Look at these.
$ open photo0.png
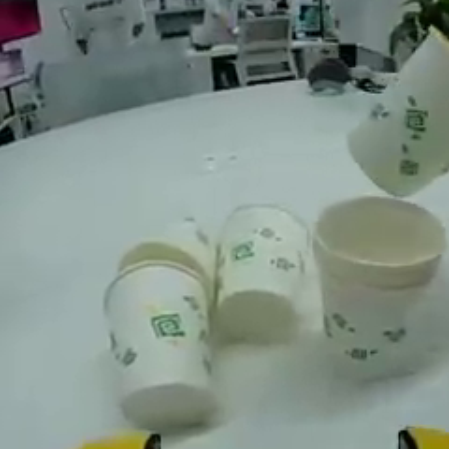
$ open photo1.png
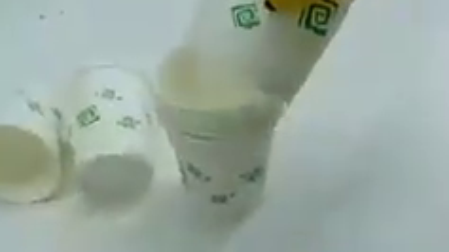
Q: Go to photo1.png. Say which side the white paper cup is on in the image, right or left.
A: Left.
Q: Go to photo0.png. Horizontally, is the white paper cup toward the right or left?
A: Right.
